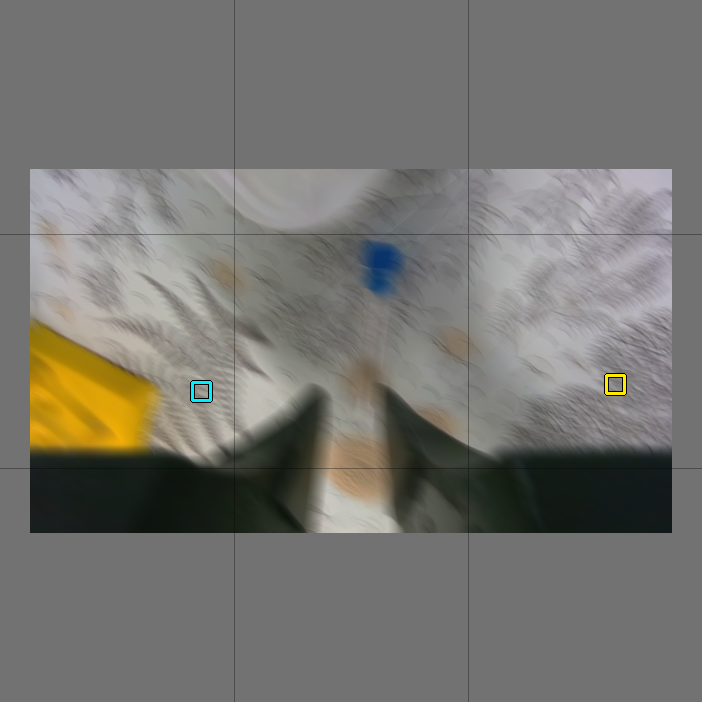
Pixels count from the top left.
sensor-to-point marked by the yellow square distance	13.1 cm
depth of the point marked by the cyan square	18.2 cm
